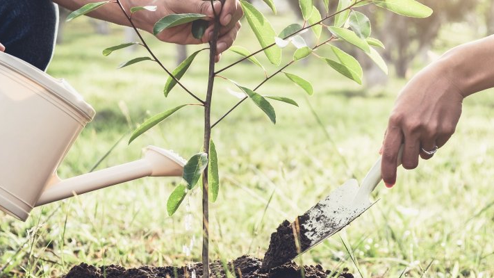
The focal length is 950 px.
Q1. how long is the thing, the watering can spout
A1. 0.20 m

Q2. Could you work out the distance between the cream watering can at x=23, y=139 and the watering can spout at x=115, y=174?
A2. 0.13 m

